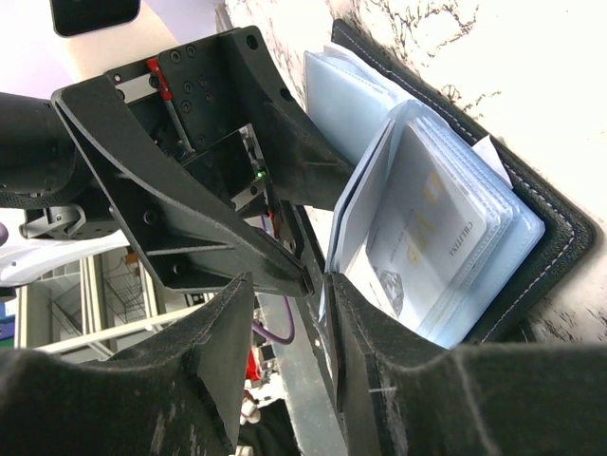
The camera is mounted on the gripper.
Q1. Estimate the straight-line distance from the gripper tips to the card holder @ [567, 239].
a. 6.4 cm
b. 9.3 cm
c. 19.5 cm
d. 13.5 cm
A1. b. 9.3 cm

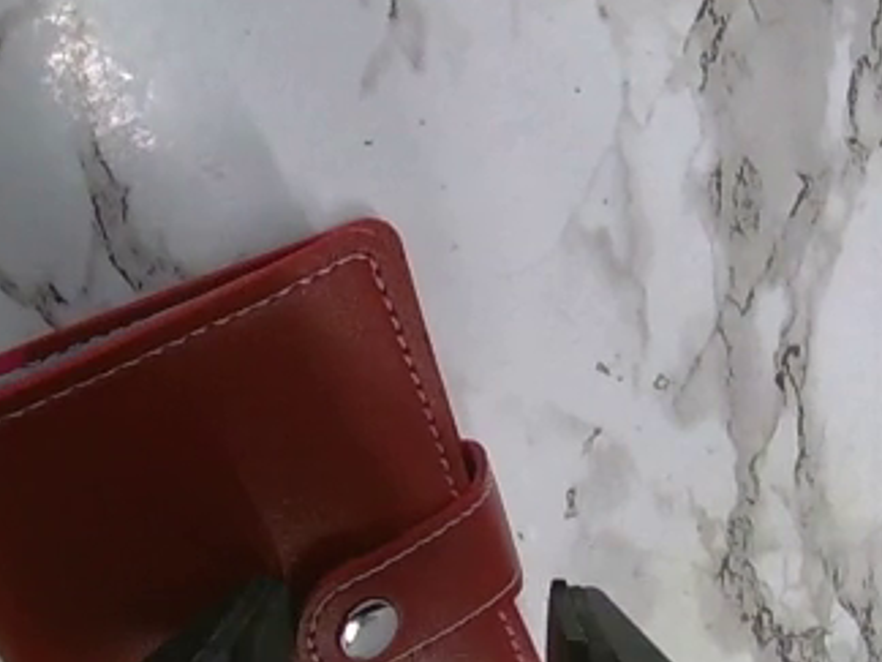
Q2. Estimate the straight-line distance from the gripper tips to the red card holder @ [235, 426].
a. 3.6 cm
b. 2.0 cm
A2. a. 3.6 cm

